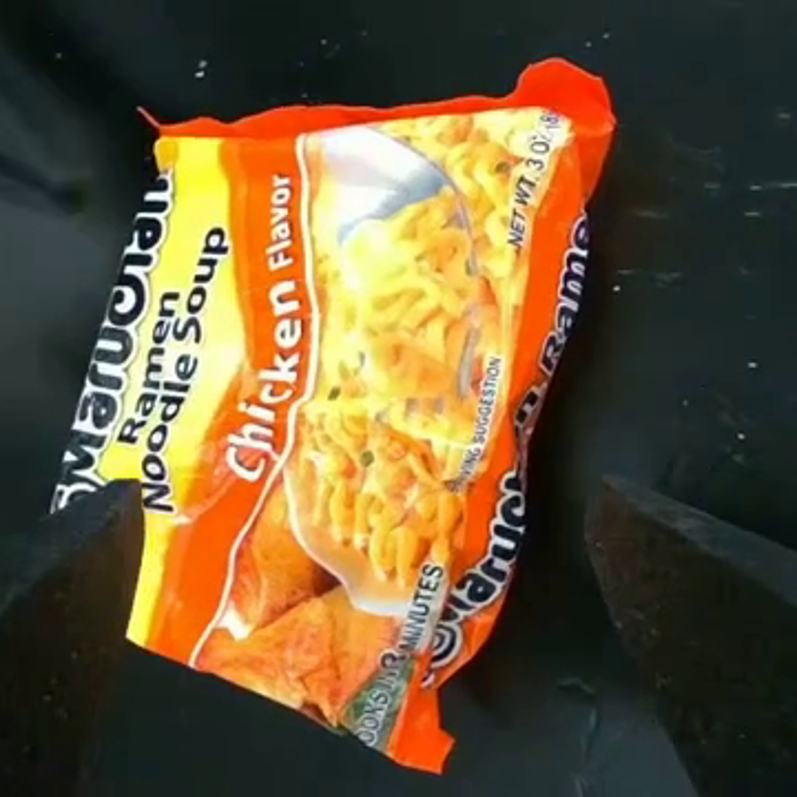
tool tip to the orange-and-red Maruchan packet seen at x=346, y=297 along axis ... 4.1 cm
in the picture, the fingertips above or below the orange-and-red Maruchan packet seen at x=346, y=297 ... below
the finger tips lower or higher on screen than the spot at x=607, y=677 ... higher
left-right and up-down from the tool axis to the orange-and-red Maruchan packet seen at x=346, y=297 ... left: 0.5 cm, up: 2.4 cm
